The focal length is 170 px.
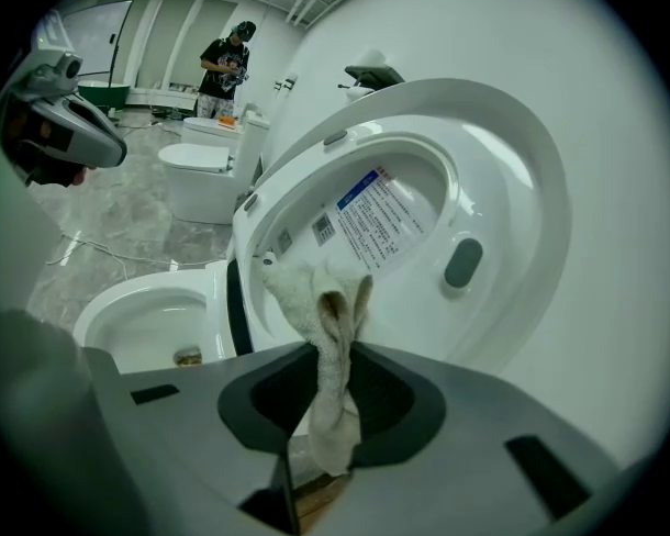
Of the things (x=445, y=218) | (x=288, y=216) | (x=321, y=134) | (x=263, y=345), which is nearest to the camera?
(x=445, y=218)

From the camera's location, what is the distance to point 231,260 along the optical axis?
0.363 metres

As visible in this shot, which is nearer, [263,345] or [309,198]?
[263,345]

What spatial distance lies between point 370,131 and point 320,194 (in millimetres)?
136

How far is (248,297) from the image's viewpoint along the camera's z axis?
9.44 inches

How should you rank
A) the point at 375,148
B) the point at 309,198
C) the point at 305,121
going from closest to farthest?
the point at 375,148, the point at 309,198, the point at 305,121

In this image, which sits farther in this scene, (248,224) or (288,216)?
(288,216)

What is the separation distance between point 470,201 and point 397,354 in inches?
5.11

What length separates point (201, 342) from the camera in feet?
1.447

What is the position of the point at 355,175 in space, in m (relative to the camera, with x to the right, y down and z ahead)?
(0.031, -0.142, 0.232)

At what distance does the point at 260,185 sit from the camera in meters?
0.286

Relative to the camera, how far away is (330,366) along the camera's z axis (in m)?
0.092

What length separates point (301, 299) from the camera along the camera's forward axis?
0.351 ft

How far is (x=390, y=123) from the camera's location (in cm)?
16.5

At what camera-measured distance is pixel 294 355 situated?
0.084 metres

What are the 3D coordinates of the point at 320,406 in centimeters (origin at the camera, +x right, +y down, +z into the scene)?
(-1.1, 10.3, 10.2)

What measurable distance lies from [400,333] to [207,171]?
1069 millimetres

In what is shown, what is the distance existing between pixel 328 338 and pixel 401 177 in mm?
209

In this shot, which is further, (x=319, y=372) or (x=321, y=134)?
(x=321, y=134)

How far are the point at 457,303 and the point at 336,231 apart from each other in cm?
19.2

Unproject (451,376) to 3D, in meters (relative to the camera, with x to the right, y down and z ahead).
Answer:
(0.050, 0.047, 0.056)

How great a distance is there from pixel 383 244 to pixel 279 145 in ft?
5.037

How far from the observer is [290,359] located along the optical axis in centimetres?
7.8
